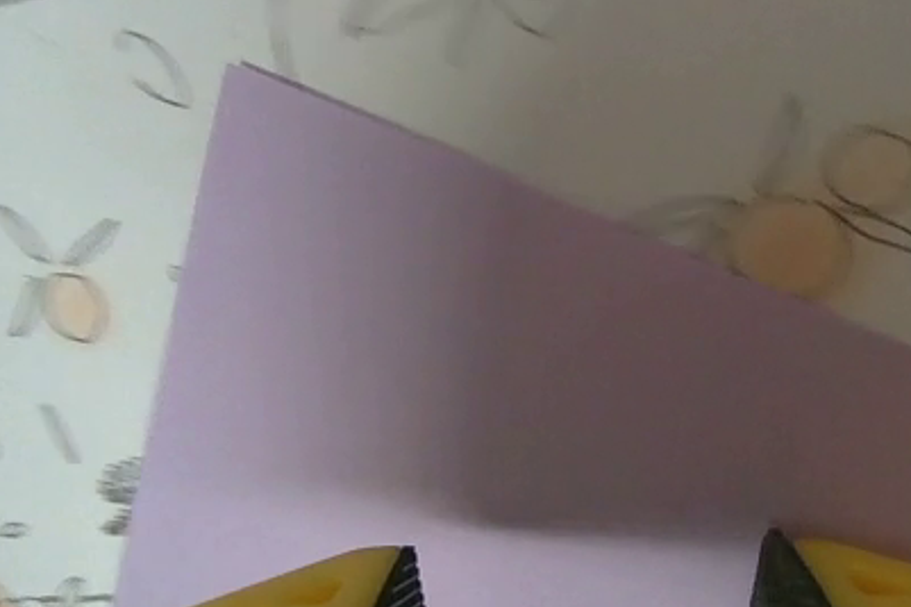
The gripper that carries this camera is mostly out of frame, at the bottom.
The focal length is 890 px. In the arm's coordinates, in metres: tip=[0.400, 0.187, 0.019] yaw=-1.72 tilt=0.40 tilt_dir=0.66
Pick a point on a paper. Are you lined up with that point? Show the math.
Paper: pixel (532, 383)
Going straight down, the gripper lands at: (610, 554)
Error right in the image ≈ -0.008 m
Error up in the image ≈ 0.020 m
Image right, in the arm's axes = (cos(yaw), sin(yaw)) = (cos(-1.72), sin(-1.72)) = (-0.149, -0.989)
Image up, in the arm's axes = (-sin(yaw), cos(yaw)) = (0.989, -0.149)
Move = error right × image right + error up × image up = -0.008 × (-0.149, -0.989) + 0.020 × (0.989, -0.149) = (0.021, 0.005) m
New position = tip + move = (0.400, 0.187) + (0.021, 0.005) = (0.421, 0.192) m
Length of the move = √(0.021² + 0.005²) = 0.022 m
Lined up (within 0.02 m)? 0.022 ≥ 0.02, so no
